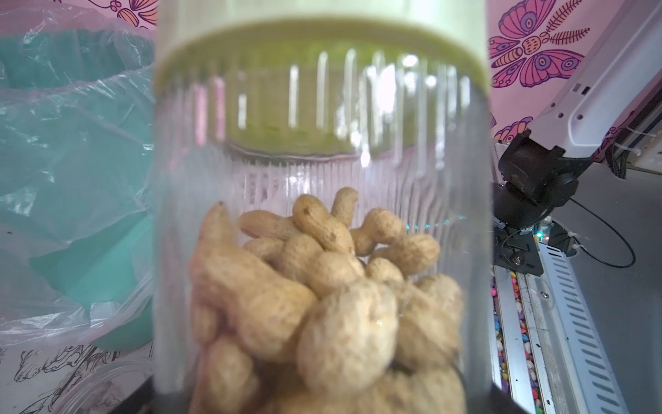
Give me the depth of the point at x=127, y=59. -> roughly 9.7 in
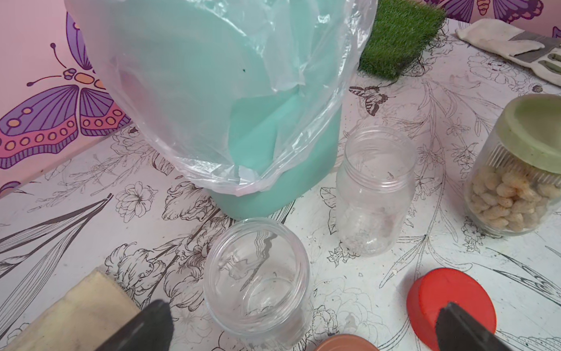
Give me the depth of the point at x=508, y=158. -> roughly 8.9 in
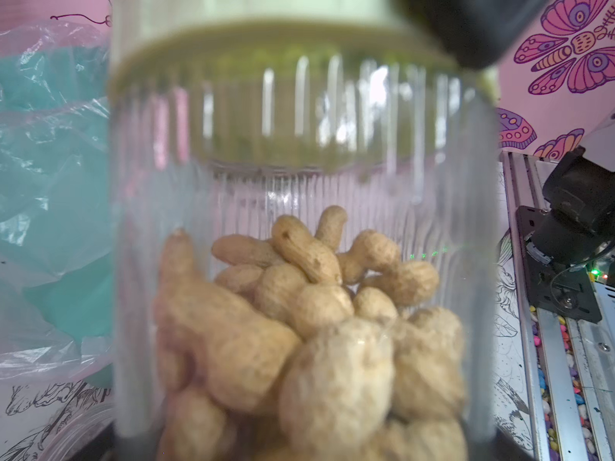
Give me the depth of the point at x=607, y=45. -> roughly 18.6 in
